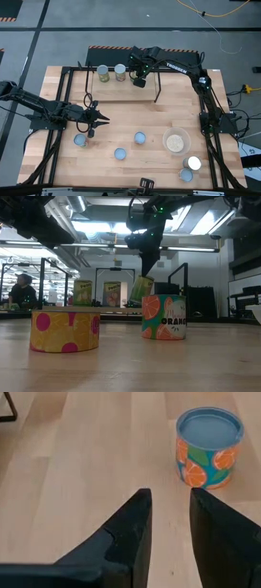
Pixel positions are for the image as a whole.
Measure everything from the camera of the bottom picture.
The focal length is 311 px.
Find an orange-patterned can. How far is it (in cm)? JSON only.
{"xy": [209, 449], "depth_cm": 27.7}
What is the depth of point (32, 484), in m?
0.330
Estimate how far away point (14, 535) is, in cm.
28.6
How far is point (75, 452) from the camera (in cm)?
36.3
